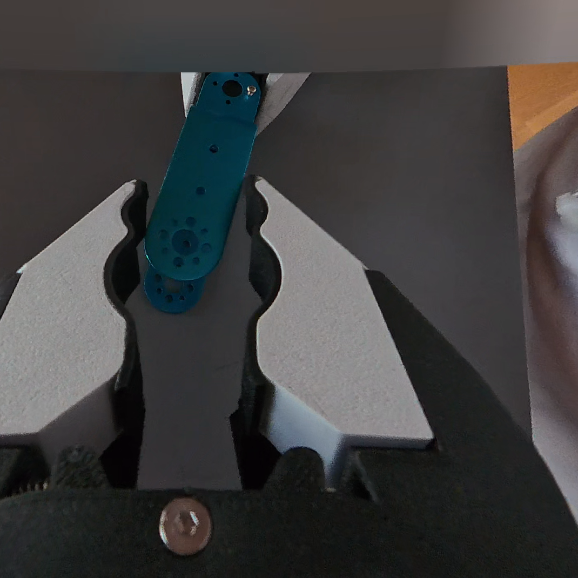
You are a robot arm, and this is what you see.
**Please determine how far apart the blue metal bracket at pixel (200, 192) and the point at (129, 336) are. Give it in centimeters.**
distance from the blue metal bracket at pixel (200, 192) to the point at (129, 336) is roughly 7.1 cm

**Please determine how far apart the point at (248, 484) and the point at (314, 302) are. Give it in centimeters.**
distance from the point at (248, 484) to the point at (314, 302) is roughly 11.0 cm

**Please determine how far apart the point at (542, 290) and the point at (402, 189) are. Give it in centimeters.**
distance from the point at (542, 290) to the point at (402, 189) is roughly 9.2 cm

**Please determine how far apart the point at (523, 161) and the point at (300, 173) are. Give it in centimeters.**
distance from the point at (523, 161) to the point at (300, 173) is roughly 15.1 cm

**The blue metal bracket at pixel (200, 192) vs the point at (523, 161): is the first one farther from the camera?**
Nope

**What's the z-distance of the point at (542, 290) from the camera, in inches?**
The point at (542, 290) appears at a camera distance of 10.2 in.

